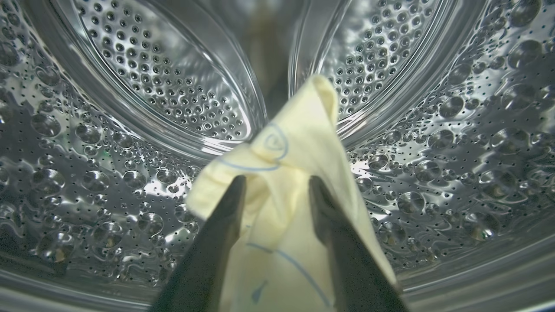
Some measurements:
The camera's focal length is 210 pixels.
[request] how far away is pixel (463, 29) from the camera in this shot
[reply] The camera is 23.6 cm from pixel (463, 29).
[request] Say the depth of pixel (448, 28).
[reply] 24.5 cm from the camera.
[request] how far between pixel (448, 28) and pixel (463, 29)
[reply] About 1.5 cm apart.
